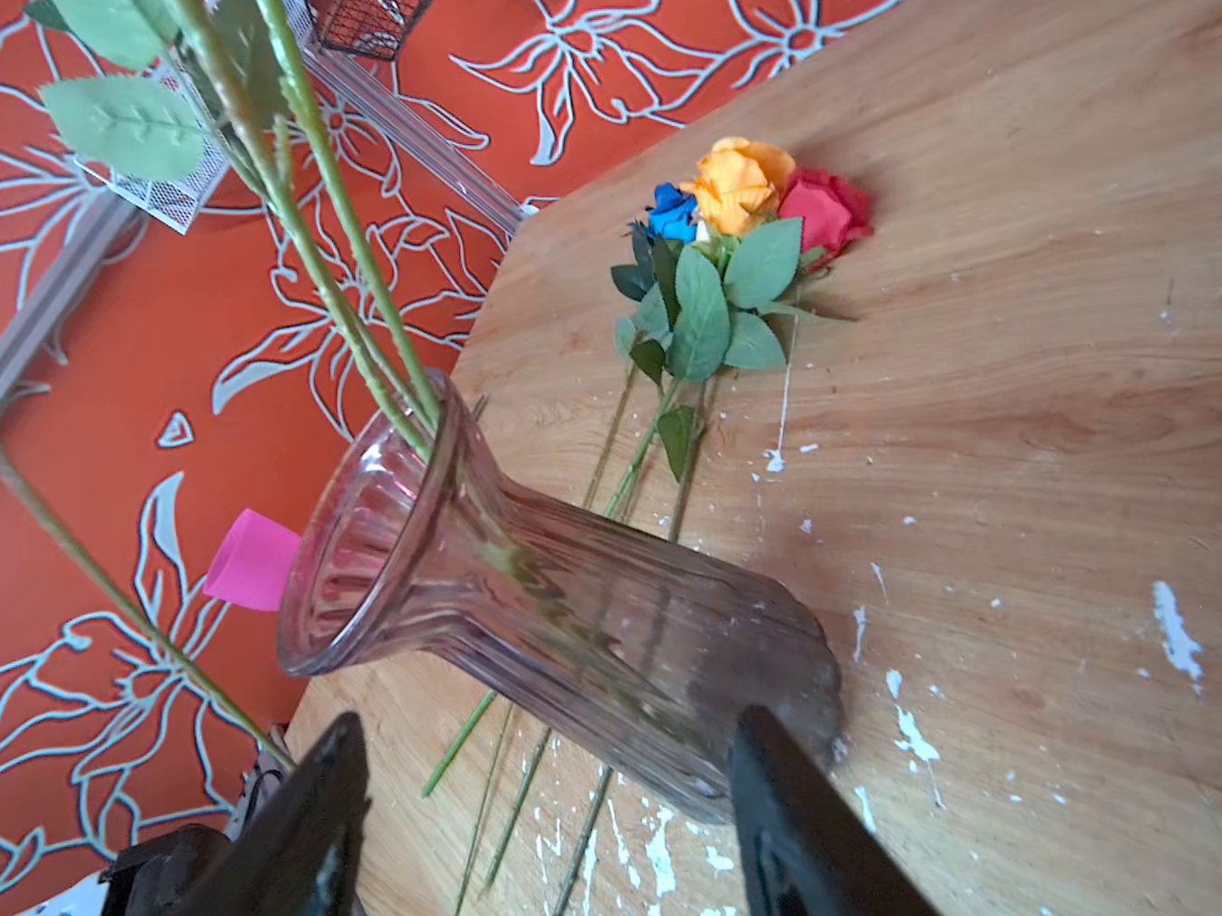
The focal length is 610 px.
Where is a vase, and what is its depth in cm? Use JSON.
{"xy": [631, 640], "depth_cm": 21.4}
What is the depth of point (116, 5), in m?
0.198
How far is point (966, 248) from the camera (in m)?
0.323
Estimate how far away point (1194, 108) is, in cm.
26.9
